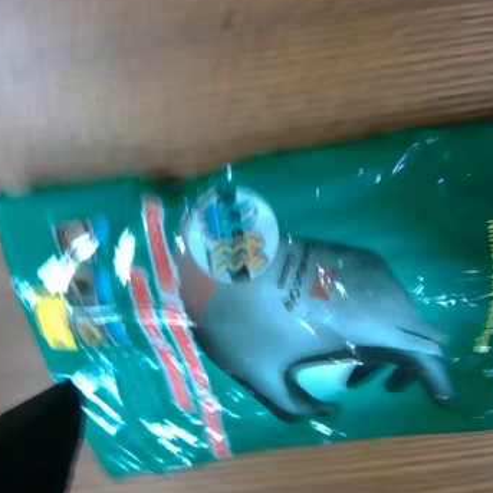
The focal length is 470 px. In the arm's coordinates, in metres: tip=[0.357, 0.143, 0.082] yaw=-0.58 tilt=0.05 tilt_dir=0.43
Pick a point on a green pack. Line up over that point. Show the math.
Green pack: at (324, 295)
Where the gripper would land: (291, 261)
Gap right in the image ~ 0.012 m
Gap up in the image ~ -0.013 m
Image right, in the arm's axes = (cos(yaw), sin(yaw)) = (cos(-0.58), sin(-0.58)) = (0.836, -0.548)
Image up, in the arm's axes = (-sin(yaw), cos(yaw)) = (0.548, 0.836)
Move = gap right * image right + gap up * image up = 0.012 * (0.836, -0.548) + (-0.013) * (0.548, 0.836) = (0.003, -0.017) m
Target = tip + move = (0.357, 0.143) + (0.003, -0.017) = (0.360, 0.126) m
Distance to move = sqrt(0.003**2 + (-0.017)**2) = 0.017 m
Lined up before the move (within 0.02 m)? 0.017 < 0.02, so yes
